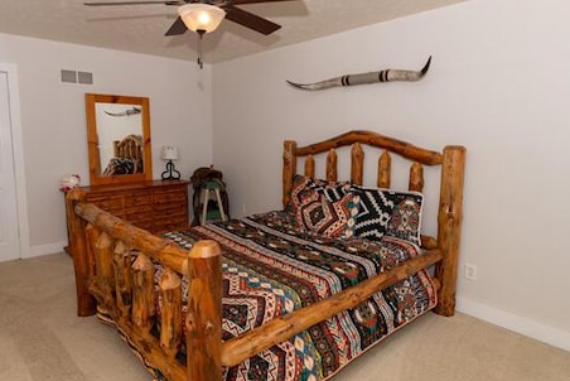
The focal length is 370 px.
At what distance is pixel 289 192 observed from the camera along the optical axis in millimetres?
3952

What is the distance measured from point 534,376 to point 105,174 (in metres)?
4.33

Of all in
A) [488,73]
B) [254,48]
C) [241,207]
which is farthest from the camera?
[241,207]

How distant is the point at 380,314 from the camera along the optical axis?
97.6 inches

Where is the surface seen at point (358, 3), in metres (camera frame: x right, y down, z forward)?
(0.54, -1.41, 2.81)

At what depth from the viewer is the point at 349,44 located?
11.6 ft

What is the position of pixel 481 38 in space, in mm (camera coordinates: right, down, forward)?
(1409, -1106, 2792)

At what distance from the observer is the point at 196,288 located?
1461mm

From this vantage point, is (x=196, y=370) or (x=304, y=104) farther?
(x=304, y=104)

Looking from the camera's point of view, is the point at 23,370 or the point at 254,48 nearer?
the point at 23,370

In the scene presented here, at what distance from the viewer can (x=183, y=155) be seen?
5.01 m

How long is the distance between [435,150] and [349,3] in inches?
52.7

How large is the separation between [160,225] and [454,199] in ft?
10.7

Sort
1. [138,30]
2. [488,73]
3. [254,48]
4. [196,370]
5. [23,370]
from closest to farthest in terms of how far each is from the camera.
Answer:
[196,370]
[23,370]
[488,73]
[138,30]
[254,48]

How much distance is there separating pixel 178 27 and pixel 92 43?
225cm

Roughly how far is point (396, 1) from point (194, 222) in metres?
3.55

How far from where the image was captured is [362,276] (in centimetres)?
238

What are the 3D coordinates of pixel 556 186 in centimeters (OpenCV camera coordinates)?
(177, -3, 259)

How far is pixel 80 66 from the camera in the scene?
13.0 feet

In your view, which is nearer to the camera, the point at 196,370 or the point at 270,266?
the point at 196,370

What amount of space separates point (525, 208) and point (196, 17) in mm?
2503

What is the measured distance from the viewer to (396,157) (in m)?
3.31

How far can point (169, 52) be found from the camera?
171 inches
